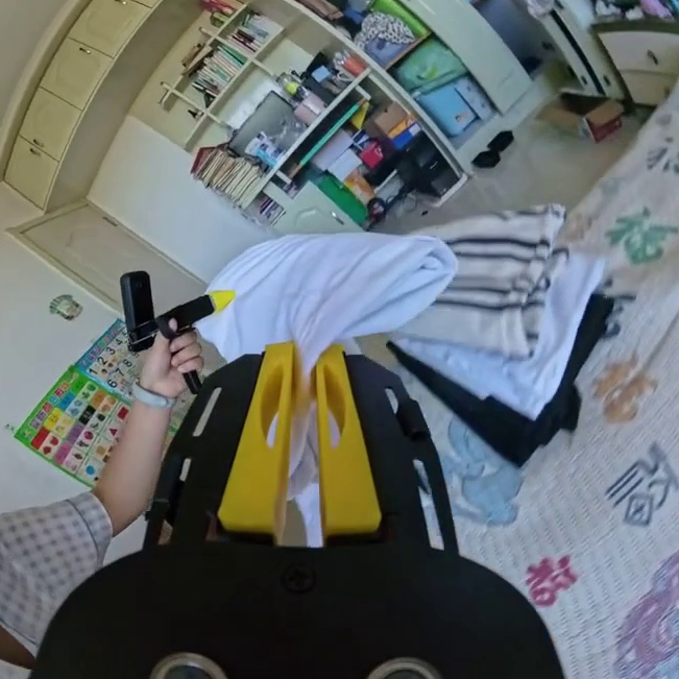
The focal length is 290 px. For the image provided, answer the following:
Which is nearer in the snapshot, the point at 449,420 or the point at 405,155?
the point at 449,420

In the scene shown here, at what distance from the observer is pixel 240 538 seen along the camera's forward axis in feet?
0.177

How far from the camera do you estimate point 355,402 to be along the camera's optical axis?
0.090 m

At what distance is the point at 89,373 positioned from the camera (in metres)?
1.026

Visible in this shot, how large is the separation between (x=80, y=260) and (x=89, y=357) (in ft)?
2.516

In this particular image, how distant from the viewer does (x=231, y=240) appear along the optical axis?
6.732 feet

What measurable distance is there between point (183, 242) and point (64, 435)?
168.7 centimetres

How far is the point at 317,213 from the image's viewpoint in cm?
162.6

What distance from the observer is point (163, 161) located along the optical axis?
1.642 m

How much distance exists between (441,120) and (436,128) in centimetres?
18.7

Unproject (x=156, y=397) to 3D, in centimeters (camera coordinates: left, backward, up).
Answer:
(25.0, -34.7, -8.0)

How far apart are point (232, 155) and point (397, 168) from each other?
0.972 meters

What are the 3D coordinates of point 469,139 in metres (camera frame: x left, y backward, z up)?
(-0.773, -1.375, 1.126)

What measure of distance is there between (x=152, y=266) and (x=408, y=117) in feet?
6.414

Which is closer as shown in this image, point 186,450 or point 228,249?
point 186,450

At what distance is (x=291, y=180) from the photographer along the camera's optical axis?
1512mm

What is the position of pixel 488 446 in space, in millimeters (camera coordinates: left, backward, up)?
(-162, -281, -111)

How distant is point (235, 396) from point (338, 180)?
6.247ft

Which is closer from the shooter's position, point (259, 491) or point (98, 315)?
point (259, 491)

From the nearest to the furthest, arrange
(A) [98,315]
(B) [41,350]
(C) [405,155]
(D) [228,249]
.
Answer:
(B) [41,350], (A) [98,315], (C) [405,155], (D) [228,249]

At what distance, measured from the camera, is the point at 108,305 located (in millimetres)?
1348

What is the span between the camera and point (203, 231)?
78.07 inches

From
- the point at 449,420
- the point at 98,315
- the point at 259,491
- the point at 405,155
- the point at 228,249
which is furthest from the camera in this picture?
the point at 228,249
